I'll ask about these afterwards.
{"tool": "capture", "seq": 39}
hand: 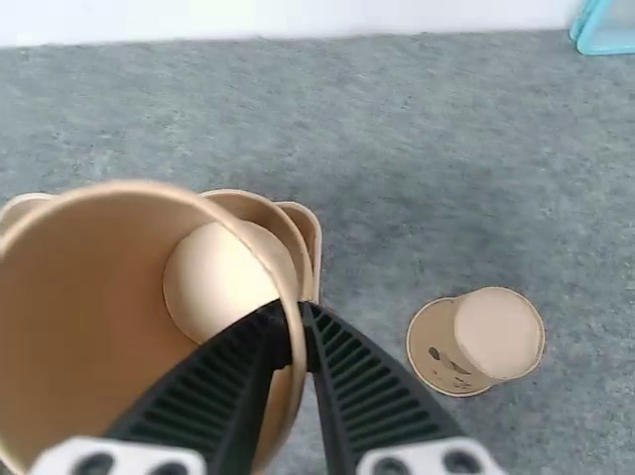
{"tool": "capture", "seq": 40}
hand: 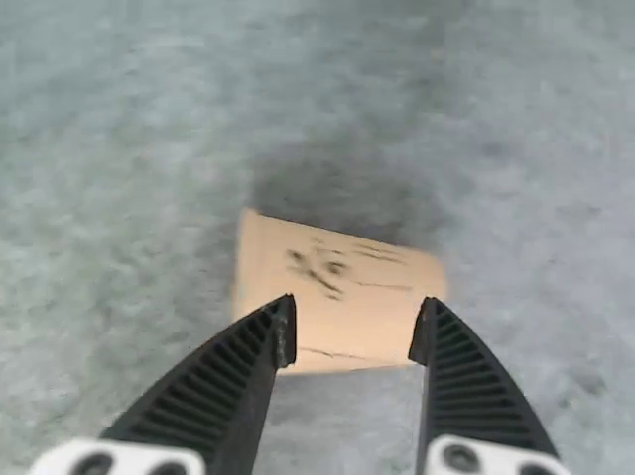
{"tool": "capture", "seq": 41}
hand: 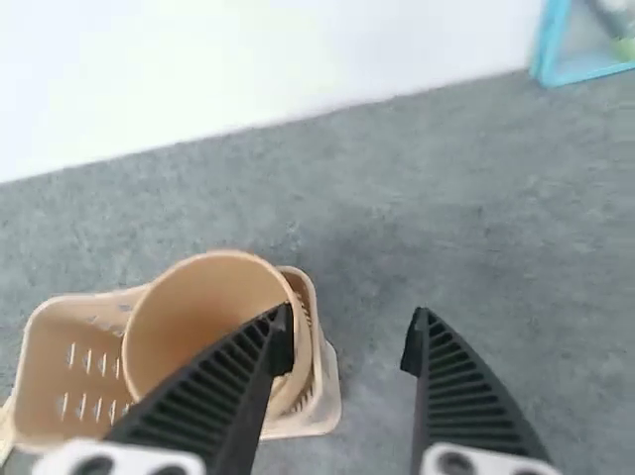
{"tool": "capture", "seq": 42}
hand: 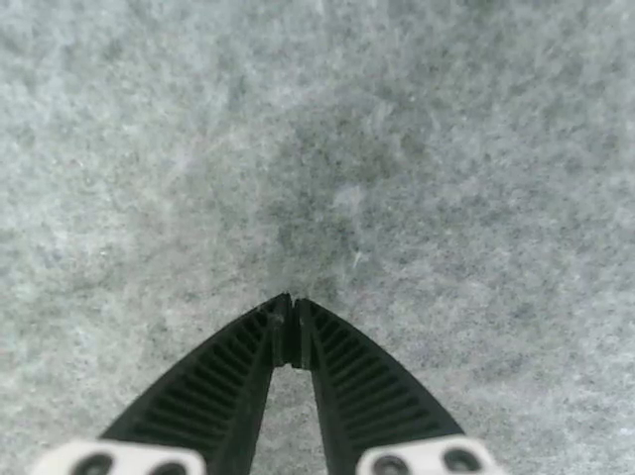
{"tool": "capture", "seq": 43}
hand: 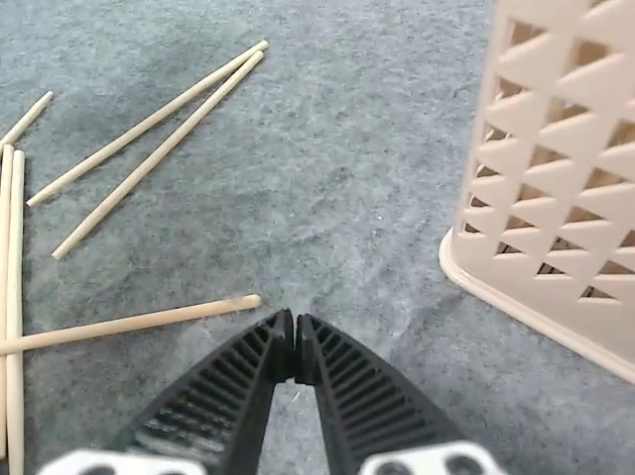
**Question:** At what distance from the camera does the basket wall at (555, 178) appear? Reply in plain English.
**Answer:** From where the picture was taken, the basket wall at (555, 178) is about 5.1 inches away.

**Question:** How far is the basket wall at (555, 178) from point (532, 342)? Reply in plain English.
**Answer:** The vector from the basket wall at (555, 178) to point (532, 342) has a length of 2.9 inches.

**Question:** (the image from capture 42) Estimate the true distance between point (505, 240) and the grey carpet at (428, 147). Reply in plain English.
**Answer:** In the real scene, point (505, 240) and the grey carpet at (428, 147) are separated by 1.4 inches, point to point.

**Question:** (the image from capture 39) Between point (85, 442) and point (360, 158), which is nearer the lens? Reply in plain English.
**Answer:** Of point (360, 158) and point (85, 442), the camera is closer to point (85, 442).

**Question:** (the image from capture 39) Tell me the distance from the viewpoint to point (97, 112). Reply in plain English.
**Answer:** Measured from the camera, point (97, 112) is 17.6 inches away.

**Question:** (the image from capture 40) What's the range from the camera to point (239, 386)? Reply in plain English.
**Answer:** From where the picture was taken, point (239, 386) is about 3.8 inches away.

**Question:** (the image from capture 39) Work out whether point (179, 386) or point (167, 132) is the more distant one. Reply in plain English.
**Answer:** Between point (179, 386) and point (167, 132), the object deeper in the scene is point (167, 132).

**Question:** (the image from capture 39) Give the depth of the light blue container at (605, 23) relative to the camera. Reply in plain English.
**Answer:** Along the camera's viewing axis, the light blue container at (605, 23) is 17.1 inches out.

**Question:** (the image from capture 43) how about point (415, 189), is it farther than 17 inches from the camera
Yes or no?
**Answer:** No.

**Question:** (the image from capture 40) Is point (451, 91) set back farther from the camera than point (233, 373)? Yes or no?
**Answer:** Yes.

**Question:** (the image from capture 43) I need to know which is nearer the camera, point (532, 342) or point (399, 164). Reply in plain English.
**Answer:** Of the two, point (532, 342) and point (399, 164), the one nearest the camera is point (532, 342).

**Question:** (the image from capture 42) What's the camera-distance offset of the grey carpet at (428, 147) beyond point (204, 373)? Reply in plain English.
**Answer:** The additional distance from the camera to the grey carpet at (428, 147), beyond point (204, 373), is 1.2 inches.

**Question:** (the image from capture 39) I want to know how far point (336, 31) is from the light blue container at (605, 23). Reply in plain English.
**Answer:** The distance of point (336, 31) from the light blue container at (605, 23) is about 10.3 inches.

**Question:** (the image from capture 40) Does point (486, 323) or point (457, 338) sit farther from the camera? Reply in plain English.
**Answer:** Of point (486, 323) and point (457, 338), the one sitting further away is point (486, 323).

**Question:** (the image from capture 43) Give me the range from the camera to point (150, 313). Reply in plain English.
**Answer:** Point (150, 313) lies at roughly 7.9 inches from the camera.

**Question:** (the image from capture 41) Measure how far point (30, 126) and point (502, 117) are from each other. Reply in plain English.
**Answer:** The direct distance between point (30, 126) and point (502, 117) works out to 19.8 inches.

